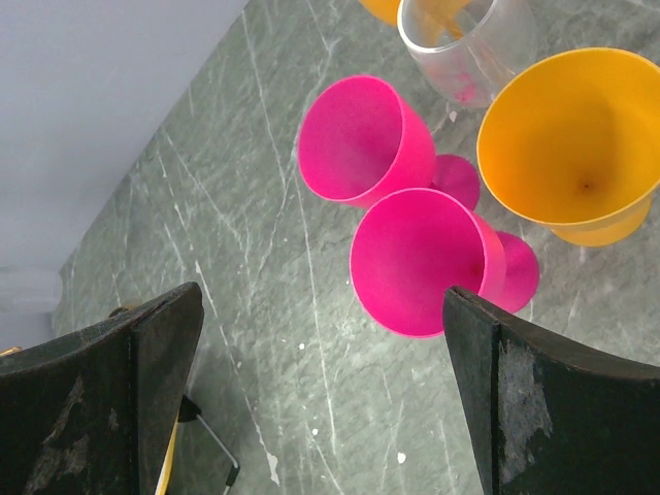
Query: Depth reading at the spot at pixel (456, 45)? Tell me briefly.
Result: Roughly 8.2 inches.
Query: From the camera's point of view, is the spot at pixel (251, 330) more than 30 inches away?
Result: no
Query: depth check: the spot at pixel (270, 243) beyond the spot at pixel (26, 364)?
Result: yes
Query: Tell me the distance from the camera to the spot at pixel (527, 158). Answer in a sentence.
Result: That's 9.4 inches.
Query: Distance from camera to the spot at pixel (130, 197) minus distance to the spot at pixel (596, 132): what is it? Tell me briefly.
Result: Estimated 20.0 inches.
Query: Could you work out the distance between the spot at pixel (251, 330) and the spot at pixel (26, 364)? Tell me briefly.
Result: roughly 18.3 inches
